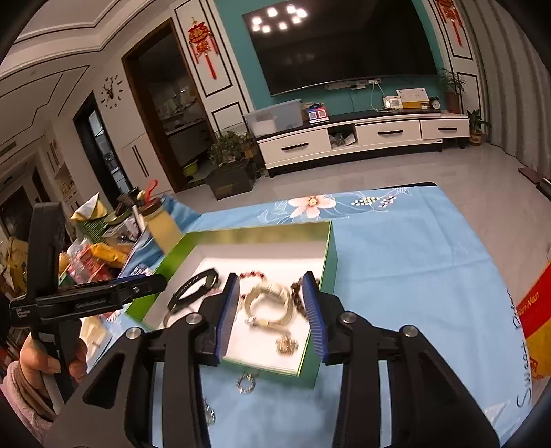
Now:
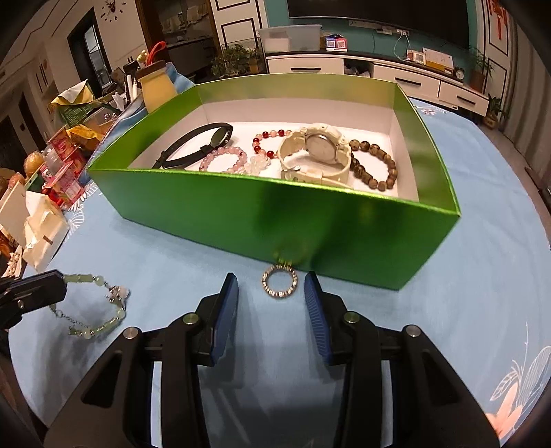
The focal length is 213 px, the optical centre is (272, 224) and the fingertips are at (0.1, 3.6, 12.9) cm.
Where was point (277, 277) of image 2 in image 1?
[244, 381]
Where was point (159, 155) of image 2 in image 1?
[171, 296]
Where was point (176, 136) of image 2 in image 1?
[182, 281]
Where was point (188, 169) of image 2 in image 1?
[192, 306]
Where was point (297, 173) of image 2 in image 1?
[253, 321]
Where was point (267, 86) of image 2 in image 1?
[242, 234]
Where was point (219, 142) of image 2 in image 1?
[210, 284]
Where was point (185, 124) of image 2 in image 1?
[186, 266]
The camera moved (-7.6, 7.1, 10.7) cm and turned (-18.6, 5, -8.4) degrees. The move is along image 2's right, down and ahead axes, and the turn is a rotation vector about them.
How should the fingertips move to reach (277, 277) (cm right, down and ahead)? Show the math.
Same point in image 1: (244, 381)
Lens distortion: too large to triangulate
Depth ≈ 13.3 cm
Right of the camera = (x - centre x) × depth / focal length = (277 - 272) × 13.3 / 213 = 0.3 cm
Down from the camera = (y - centre y) × depth / focal length = (277 - 224) × 13.3 / 213 = 3.3 cm
Offset = (right, down, depth) - fingertips = (0.3, 3.3, 13.3) - (0.1, 3.6, 12.9) = (0.2, -0.3, 0.4) cm
Between the fingers? yes
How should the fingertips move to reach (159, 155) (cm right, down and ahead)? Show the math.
Same point in image 1: (171, 296)
Lens distortion: too large to triangulate
Depth ≈ 23.1 cm
Right of the camera ≈ -14.2 cm
Down from the camera ≈ -8.7 cm
Offset = (right, down, depth) - fingertips = (-14.2, -8.7, 23.1) - (0.1, 3.6, 12.9) = (-14.3, -12.3, 10.2) cm
Between the fingers? no
